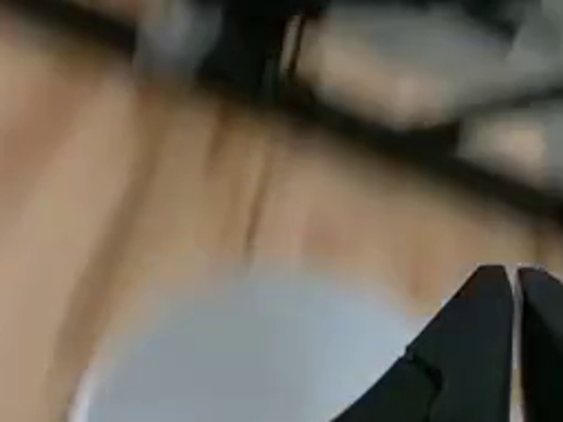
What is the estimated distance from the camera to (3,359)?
38.0 cm

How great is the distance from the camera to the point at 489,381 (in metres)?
0.067

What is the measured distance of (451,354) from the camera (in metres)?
0.073

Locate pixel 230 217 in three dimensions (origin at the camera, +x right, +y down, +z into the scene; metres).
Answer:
(-0.030, 0.004, 0.488)

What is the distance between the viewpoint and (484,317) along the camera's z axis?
0.270ft

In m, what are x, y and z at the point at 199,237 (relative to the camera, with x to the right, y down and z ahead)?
(-0.047, 0.016, 0.468)

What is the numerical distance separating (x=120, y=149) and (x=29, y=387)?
0.171 metres

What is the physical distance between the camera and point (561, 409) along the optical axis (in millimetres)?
73

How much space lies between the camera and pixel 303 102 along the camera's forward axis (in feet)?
1.931

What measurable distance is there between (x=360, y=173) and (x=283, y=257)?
12.2cm

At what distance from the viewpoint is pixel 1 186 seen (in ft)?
1.450

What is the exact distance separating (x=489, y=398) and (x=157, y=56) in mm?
534

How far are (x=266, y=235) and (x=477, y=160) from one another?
0.791 feet

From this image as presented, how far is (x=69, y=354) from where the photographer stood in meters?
0.392

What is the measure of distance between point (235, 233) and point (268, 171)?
0.223ft

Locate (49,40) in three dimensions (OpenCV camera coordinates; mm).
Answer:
(-154, -118, 535)

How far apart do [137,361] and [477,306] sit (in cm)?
29.4

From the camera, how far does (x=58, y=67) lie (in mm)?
522
